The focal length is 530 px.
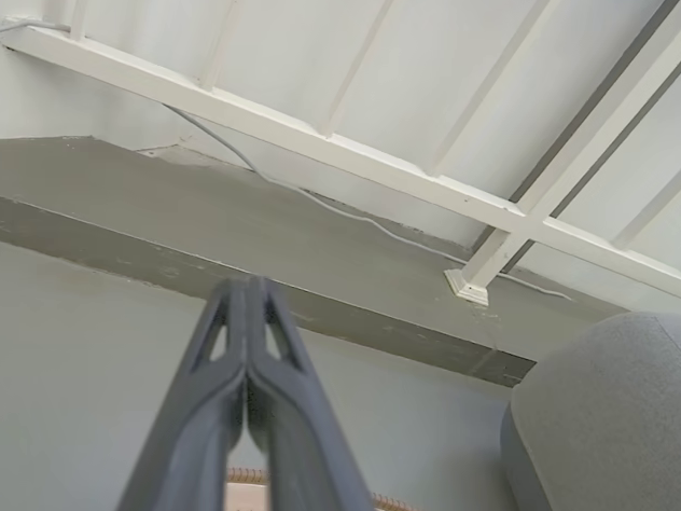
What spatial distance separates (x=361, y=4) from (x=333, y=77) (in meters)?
0.130

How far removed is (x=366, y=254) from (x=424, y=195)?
15.5cm

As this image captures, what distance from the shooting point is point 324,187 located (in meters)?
1.083

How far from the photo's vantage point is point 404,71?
1.028 metres

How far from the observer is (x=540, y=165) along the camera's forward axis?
1.178m

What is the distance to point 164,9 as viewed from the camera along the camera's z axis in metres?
0.798

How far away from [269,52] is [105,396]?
0.676 m

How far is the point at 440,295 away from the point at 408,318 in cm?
13.0

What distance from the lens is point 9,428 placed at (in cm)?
47.5

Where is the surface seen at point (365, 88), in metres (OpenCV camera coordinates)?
(0.044, -0.314, 1.030)

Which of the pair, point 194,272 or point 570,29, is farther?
point 570,29

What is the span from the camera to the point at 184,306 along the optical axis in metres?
0.737

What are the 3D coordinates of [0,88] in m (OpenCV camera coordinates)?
(-0.470, -0.236, 0.657)

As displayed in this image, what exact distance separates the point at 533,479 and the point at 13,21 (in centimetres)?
87.1

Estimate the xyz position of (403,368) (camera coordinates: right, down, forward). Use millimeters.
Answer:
(97, 182, 886)

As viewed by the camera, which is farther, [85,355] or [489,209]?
[489,209]

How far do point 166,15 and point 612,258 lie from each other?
861mm

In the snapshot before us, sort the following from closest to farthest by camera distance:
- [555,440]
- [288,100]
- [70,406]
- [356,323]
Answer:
[70,406]
[555,440]
[356,323]
[288,100]

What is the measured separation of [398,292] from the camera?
0.920 m

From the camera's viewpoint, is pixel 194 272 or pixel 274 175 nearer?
pixel 194 272

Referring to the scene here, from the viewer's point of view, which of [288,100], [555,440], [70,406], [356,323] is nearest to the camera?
[70,406]

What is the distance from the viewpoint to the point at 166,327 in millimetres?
690

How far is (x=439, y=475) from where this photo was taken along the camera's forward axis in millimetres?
742
